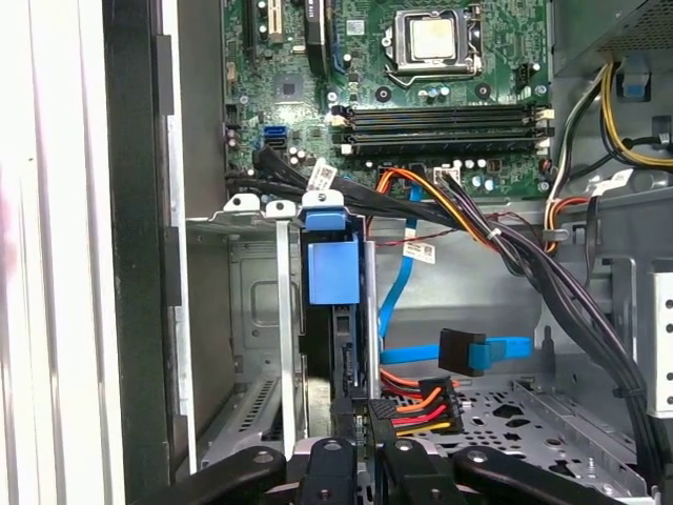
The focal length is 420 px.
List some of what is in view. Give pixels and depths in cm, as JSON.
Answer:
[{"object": "disk", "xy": [333, 268], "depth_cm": 17.7}, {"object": "green motherboard", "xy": [315, 95], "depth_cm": 31.6}, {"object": "silver sheet-metal cage", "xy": [246, 274], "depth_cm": 32.9}]

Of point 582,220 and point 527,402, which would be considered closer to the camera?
point 582,220

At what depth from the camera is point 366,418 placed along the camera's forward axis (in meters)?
0.148

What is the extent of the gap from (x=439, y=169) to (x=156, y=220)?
201 millimetres

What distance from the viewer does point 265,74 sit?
0.316 meters

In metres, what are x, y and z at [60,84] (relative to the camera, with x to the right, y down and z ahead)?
(-0.226, -0.143, 0.339)

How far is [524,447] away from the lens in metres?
0.235

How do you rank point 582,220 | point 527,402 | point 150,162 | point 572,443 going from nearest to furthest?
point 150,162 < point 572,443 < point 582,220 < point 527,402

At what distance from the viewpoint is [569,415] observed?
280mm

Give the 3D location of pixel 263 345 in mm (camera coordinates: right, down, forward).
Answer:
(-56, 69, 328)

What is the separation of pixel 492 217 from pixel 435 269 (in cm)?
6.0

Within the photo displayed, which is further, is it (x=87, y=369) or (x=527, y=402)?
(x=87, y=369)

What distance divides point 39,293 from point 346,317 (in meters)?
0.297

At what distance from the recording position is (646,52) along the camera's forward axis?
0.285m

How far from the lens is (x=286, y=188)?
26.0cm

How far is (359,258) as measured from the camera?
7.17 inches

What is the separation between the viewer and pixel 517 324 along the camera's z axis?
0.335 metres

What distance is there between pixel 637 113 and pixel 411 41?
0.187m
